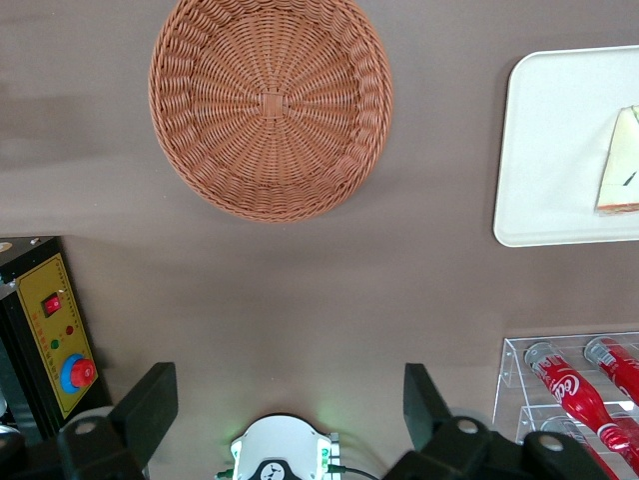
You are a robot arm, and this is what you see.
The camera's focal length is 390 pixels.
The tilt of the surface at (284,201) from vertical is 44°.
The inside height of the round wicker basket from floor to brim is 4.2 centimetres.
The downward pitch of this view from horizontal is 69°.
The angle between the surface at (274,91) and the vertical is 90°.
